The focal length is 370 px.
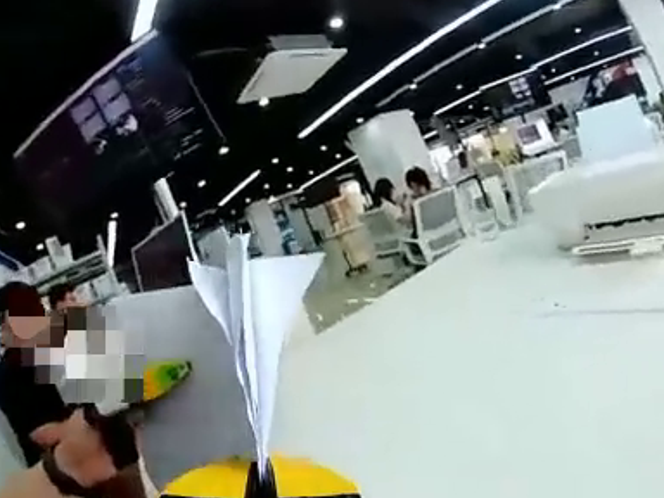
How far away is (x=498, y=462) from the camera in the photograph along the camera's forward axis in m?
0.25

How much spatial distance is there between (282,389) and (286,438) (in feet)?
0.53

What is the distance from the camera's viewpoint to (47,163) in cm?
78.0

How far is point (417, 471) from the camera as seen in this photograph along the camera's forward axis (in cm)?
27.6

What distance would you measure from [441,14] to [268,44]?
2.18 m

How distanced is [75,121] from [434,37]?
13.750 feet

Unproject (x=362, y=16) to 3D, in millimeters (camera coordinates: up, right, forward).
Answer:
(2375, 428, 3172)

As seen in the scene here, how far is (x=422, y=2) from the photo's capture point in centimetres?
317.1

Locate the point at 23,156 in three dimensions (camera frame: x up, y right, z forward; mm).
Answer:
(316, -880, 763)

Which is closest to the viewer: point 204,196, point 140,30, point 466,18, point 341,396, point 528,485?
point 528,485

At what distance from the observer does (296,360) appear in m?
0.70

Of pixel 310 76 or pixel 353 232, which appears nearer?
pixel 310 76

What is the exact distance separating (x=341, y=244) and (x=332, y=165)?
134.9cm

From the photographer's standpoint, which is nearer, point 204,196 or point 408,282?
point 408,282

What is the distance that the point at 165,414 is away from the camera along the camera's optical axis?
0.864ft

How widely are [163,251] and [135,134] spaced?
31.6cm

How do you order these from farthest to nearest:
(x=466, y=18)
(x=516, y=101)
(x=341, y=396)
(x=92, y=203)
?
(x=466, y=18) → (x=516, y=101) → (x=92, y=203) → (x=341, y=396)

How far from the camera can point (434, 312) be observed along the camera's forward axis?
68.0 cm

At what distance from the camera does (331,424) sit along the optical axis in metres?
0.42

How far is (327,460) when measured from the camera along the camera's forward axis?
34.2cm

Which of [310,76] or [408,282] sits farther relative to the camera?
[310,76]

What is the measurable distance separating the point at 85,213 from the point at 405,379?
91.5cm

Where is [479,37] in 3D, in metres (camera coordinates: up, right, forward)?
(3.123, 2.314, 4.392)
